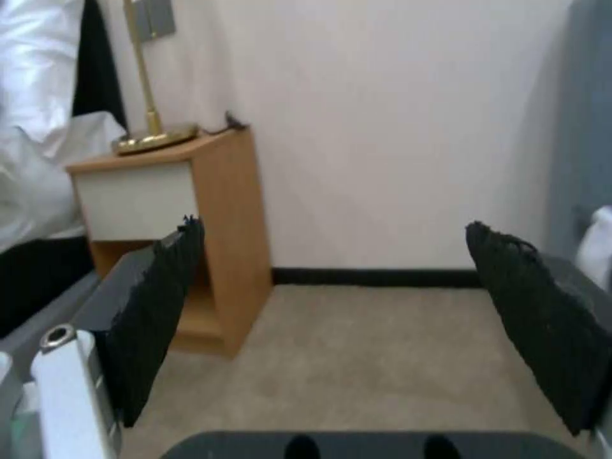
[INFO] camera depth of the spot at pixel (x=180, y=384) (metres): 0.801
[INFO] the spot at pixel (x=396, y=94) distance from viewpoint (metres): 0.853
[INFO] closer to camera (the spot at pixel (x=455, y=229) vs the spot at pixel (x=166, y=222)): spot at pixel (x=166, y=222)
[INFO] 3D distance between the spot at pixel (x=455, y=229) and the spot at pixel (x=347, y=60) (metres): 0.477
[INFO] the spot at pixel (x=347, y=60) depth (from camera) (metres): 0.867
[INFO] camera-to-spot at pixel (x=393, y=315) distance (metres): 0.901
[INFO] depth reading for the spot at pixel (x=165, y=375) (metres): 0.839
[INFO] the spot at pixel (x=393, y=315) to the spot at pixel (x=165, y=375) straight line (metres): 0.646
